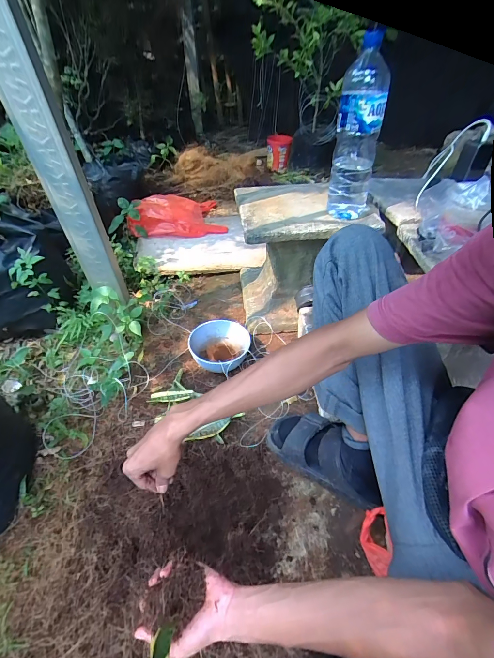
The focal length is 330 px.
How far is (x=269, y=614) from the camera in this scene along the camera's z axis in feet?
1.169

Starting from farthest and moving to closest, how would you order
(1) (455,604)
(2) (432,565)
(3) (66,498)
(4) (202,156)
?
1. (4) (202,156)
2. (3) (66,498)
3. (2) (432,565)
4. (1) (455,604)

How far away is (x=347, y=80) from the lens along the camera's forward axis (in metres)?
0.584

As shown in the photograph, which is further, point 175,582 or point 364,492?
point 364,492

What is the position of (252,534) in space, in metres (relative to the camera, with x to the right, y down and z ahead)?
(0.009, 0.332, 0.526)

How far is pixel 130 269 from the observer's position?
110.9 centimetres

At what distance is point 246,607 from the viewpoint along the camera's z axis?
37.2 cm

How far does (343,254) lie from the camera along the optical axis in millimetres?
448

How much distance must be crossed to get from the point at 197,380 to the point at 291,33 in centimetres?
157.2

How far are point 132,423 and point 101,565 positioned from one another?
0.860 ft

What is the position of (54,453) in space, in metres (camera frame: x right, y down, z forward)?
(-0.391, 0.253, 0.663)

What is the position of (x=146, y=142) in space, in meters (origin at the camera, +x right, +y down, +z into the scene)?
(-0.570, -1.054, 1.844)

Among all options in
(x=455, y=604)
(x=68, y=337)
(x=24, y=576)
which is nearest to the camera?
(x=455, y=604)

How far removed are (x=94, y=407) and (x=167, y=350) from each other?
0.711 ft

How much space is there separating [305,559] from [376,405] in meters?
0.297

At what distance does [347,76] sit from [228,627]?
0.834m

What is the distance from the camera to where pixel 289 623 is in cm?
34.2

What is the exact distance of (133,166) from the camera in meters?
1.471

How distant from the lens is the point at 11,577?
0.513 meters

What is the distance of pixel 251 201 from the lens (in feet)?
2.687

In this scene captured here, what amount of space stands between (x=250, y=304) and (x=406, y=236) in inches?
16.85

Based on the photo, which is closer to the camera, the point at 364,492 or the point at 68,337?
the point at 364,492

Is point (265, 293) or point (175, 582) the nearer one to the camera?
point (175, 582)
